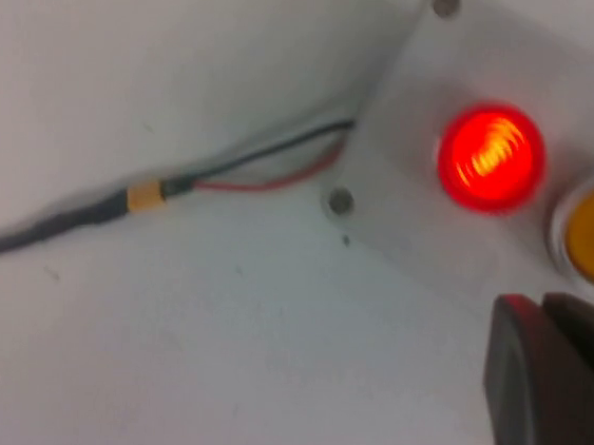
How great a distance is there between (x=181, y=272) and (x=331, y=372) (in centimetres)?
7.6

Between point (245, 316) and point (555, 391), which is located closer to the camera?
point (555, 391)

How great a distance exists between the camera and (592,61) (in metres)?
0.229

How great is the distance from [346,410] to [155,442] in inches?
3.41

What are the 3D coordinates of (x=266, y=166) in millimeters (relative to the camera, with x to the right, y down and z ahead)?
(-13, -23, 260)

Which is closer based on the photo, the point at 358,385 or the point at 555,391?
the point at 555,391

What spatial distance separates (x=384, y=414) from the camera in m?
0.254

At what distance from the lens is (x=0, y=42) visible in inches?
11.32

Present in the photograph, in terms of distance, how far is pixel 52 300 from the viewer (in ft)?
0.942

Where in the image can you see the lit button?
(491, 157)

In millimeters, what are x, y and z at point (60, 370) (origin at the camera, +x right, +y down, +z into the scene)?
(-106, 67, 288)

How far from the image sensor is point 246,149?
0.261m

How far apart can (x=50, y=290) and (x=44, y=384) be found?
0.043m

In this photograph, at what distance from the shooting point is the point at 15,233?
288 mm

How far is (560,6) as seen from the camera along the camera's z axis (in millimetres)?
231

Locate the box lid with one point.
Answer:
[415, 101]

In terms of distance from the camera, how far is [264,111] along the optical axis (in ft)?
0.847

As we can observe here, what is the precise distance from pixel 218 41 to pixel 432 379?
0.160m
